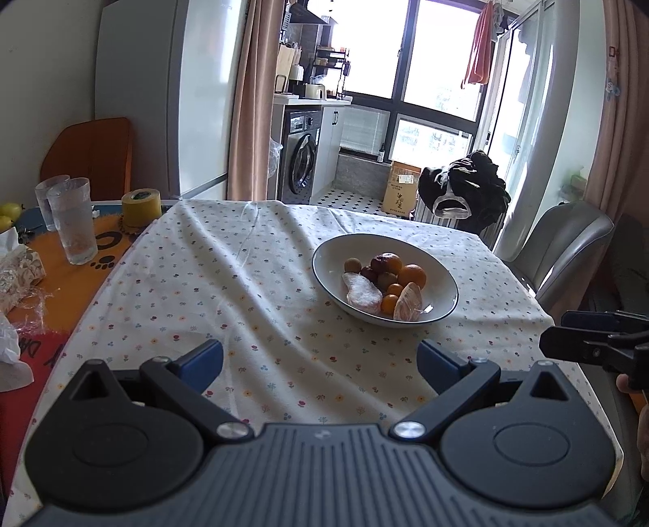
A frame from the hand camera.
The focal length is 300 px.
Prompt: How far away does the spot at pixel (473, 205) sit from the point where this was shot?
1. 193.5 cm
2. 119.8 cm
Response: 2

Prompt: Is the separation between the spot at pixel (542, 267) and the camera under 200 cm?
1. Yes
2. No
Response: 1

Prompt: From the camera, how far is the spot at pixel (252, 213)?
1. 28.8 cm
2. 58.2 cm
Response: 2

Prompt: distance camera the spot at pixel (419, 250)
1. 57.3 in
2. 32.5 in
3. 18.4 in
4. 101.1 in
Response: 3

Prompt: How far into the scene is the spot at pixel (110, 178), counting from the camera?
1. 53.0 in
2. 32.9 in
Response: 2

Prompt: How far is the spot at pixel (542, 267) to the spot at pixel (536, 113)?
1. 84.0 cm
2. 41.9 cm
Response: 1

